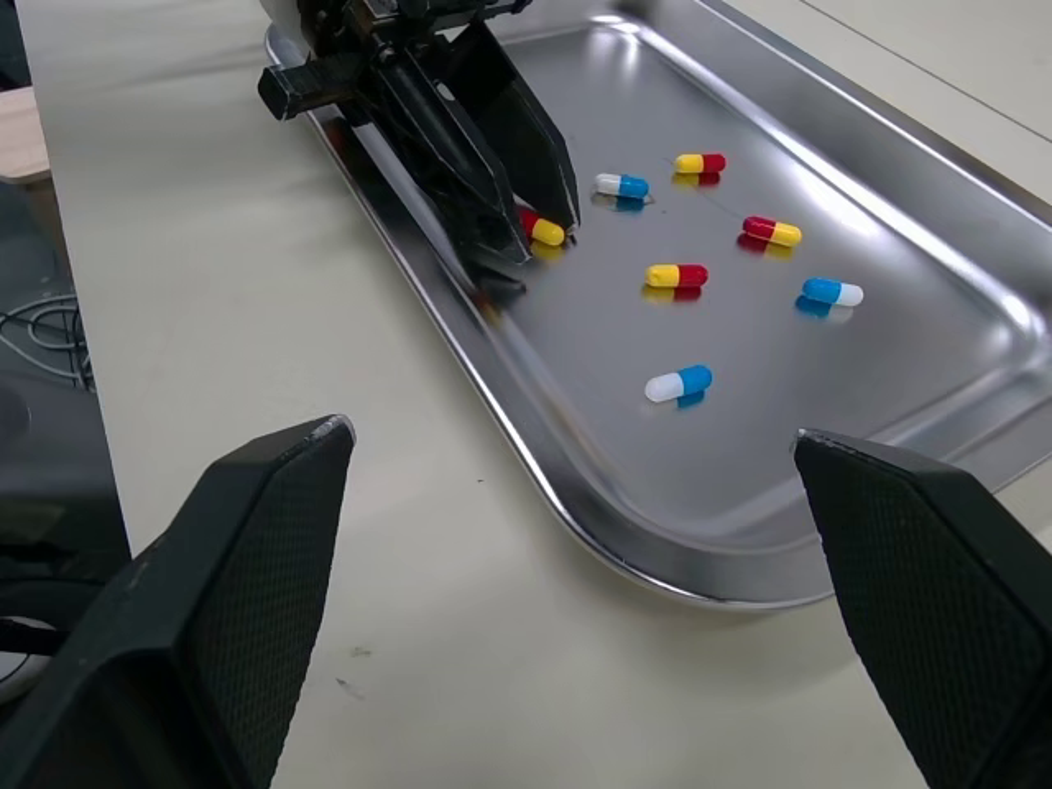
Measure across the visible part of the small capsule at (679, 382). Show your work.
Physical size ~ 2.0 cm
Edge pixels: (644, 392), (711, 375)
Size in pixels = sqrt((711 - 644)**2 + (392 - 375)**2) = 69 px
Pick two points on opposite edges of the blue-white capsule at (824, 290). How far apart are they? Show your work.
Physical size ~ 2.0 cm
Edge pixels: (804, 287), (862, 298)
Size in pixels = sqrt((862 - 804)**2 + (298 - 287)**2) = 59 px
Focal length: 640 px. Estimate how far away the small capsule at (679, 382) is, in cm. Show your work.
Distance from the camera = focal length * physical size / size in pixels = 640 * 2.0 / 69 = 18.6 cm
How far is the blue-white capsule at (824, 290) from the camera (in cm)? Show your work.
Distance from the camera = focal length * physical size / size in pixels = 640 * 2.0 / 59 = 21.7 cm
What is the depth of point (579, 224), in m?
0.230
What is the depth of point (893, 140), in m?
0.241
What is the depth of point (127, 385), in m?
0.180
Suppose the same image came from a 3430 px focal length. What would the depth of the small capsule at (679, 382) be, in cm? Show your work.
Distance from the camera = focal length * physical size / size in pixels = 3430 * 2.0 / 69 = 99.4 cm
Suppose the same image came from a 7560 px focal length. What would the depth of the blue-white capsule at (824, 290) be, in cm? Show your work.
Distance from the camera = focal length * physical size / size in pixels = 7560 * 2.0 / 59 = 256.3 cm
